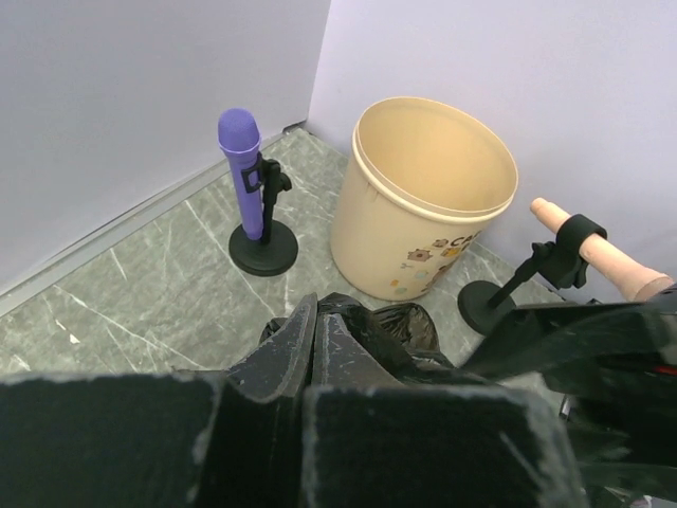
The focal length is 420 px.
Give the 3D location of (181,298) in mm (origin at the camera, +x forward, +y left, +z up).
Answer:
(616, 232, -63)

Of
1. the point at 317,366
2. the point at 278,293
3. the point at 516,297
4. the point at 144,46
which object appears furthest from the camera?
the point at 516,297

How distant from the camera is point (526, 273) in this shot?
24.76 inches

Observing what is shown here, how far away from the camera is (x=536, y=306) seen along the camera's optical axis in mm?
269

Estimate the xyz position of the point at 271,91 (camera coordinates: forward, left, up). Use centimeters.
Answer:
(79.3, 12.6, 31.7)

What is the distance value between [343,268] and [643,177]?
0.489 meters

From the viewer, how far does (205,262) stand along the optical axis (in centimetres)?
66.1

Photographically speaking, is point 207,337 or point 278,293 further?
point 278,293

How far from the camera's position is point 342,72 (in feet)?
2.711

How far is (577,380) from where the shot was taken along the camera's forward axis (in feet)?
0.816

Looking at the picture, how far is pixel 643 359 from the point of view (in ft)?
0.699

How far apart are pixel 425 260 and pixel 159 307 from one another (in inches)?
15.33

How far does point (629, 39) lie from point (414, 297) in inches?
18.44

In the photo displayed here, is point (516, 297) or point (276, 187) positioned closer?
point (276, 187)

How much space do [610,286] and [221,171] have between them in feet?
2.512

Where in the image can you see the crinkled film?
(397,328)

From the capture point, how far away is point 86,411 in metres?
0.032

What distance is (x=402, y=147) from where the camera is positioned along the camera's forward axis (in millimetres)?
673
